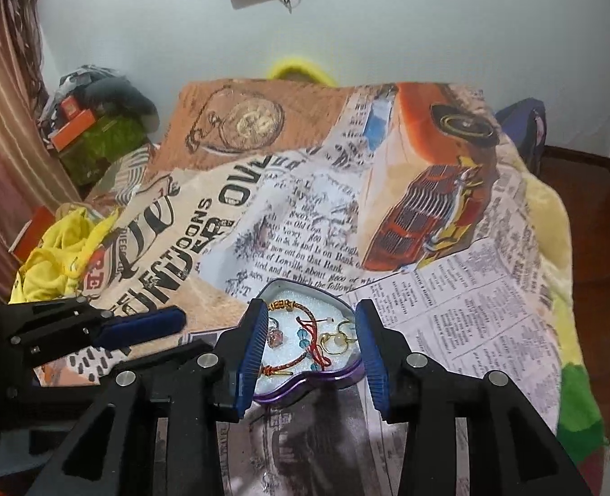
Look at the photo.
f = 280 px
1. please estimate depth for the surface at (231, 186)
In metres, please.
Estimated at 0.324 m.
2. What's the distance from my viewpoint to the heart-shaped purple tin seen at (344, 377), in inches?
Its depth is about 6.6 in.
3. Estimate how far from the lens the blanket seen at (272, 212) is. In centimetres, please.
The camera is 28.5 cm from the blanket seen at (272, 212).
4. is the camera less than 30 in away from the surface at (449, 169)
yes
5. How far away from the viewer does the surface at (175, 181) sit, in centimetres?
I'd estimate 44.4 cm.
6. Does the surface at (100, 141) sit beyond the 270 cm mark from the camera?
no
